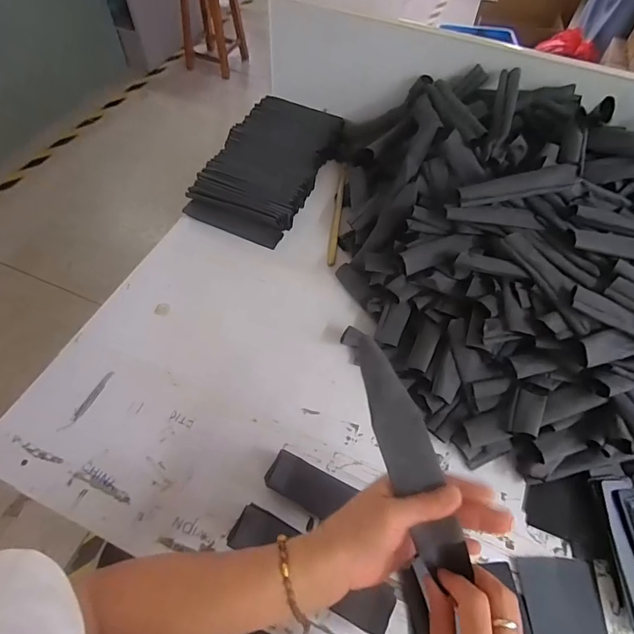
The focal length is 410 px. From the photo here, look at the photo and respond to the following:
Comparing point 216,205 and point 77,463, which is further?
point 216,205

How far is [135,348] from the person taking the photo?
63.6 centimetres

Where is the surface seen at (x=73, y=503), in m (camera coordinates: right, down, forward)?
(-0.302, 0.232, 0.509)

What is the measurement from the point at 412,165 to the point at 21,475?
713 millimetres

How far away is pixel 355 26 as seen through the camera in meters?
0.801

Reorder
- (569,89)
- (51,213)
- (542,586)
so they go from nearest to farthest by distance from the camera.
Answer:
(542,586), (569,89), (51,213)

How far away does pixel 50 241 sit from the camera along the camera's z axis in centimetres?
200.4

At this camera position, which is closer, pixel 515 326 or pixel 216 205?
pixel 515 326

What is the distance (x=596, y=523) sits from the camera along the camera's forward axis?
508 mm

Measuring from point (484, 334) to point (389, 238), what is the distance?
8.92 inches

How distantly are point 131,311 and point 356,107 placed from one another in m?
0.627

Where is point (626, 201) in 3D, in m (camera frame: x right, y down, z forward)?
(0.473, -0.177, 0.630)

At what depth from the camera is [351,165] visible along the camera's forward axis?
2.842ft

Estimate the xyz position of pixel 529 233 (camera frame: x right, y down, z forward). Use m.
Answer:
(0.315, -0.123, 0.609)

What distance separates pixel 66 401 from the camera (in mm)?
577

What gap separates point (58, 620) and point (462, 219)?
0.615 meters

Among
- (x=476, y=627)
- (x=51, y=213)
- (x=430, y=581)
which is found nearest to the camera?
(x=476, y=627)

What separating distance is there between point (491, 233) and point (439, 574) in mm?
480

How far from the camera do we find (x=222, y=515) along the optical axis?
1.681ft

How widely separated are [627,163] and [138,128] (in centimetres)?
218.3

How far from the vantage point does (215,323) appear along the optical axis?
665mm

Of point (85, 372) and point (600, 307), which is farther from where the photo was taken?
point (85, 372)

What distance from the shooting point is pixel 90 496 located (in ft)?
1.690
